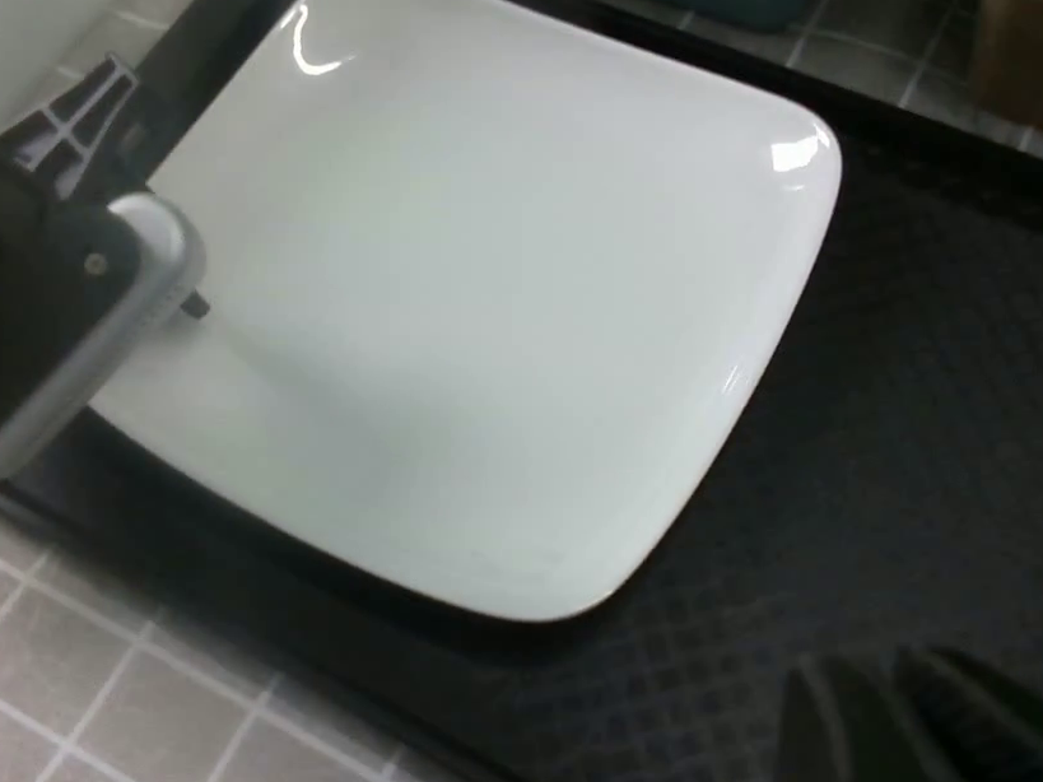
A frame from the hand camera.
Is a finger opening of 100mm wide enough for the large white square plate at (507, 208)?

no

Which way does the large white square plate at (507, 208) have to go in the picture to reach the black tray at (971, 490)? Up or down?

down

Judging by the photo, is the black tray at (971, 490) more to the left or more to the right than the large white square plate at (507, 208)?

right

